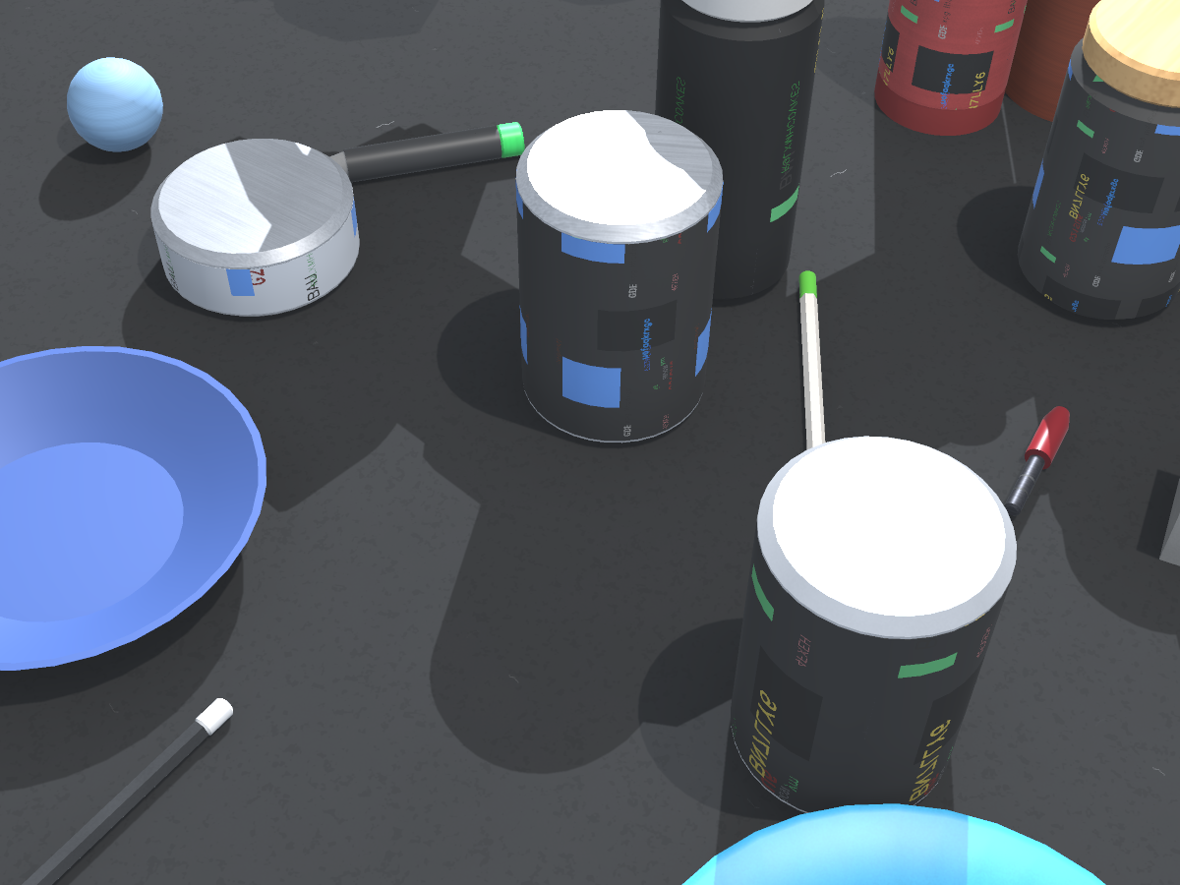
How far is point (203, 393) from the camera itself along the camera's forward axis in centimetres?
60.1

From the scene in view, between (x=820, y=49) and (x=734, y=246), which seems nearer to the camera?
(x=734, y=246)

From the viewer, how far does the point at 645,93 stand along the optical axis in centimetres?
77.1

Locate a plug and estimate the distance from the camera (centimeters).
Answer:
(1038, 456), 60.0 centimeters

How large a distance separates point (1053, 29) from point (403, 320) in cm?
33.4

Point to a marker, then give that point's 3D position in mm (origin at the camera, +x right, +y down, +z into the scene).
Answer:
[432,151], at (-73, -134, 717)

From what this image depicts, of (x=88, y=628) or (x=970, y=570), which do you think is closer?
(x=970, y=570)

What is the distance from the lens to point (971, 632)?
1.420ft

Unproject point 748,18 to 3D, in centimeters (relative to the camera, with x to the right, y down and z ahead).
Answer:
(5.7, -15.3, 56.4)

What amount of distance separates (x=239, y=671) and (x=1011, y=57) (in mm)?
455

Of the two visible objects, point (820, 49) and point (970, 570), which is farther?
point (820, 49)

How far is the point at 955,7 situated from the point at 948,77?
0.037 metres

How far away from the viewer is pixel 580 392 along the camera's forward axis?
0.591 metres

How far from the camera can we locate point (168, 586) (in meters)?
0.551

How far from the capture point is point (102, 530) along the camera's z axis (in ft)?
1.892

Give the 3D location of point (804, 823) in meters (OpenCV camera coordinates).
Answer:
(0.066, 0.117, 0.481)

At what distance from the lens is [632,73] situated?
78.2 cm

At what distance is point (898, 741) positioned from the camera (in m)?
0.464

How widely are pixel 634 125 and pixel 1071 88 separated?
0.177 m
